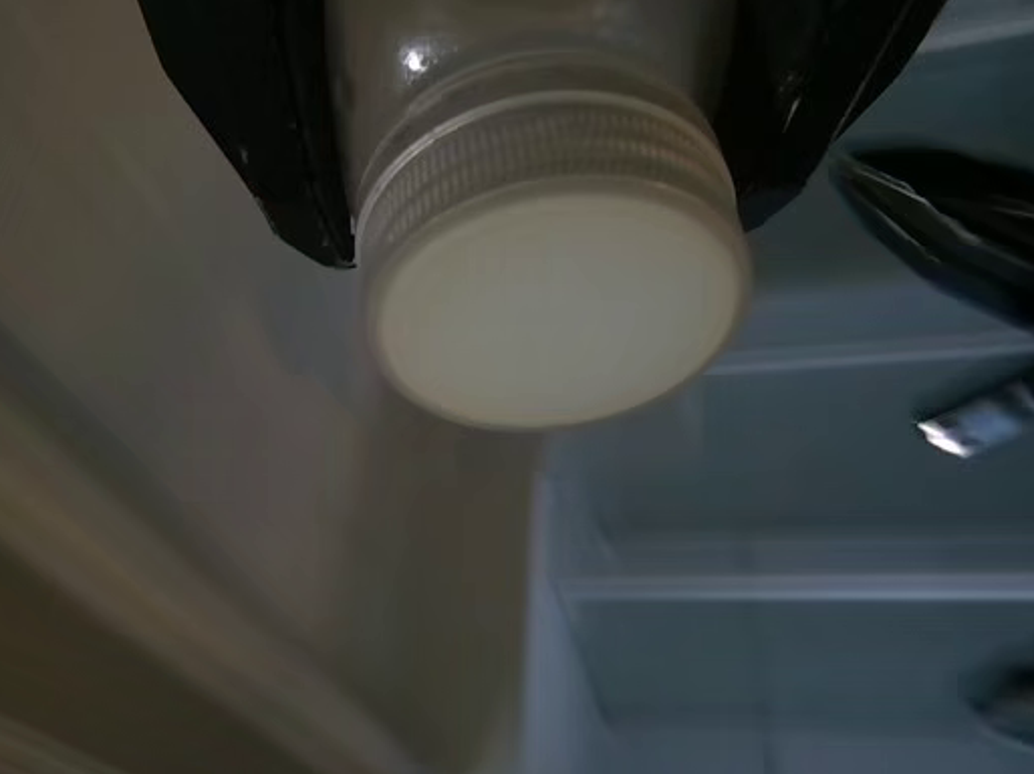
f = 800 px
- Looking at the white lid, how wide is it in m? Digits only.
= 0.032
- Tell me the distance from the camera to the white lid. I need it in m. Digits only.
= 0.065
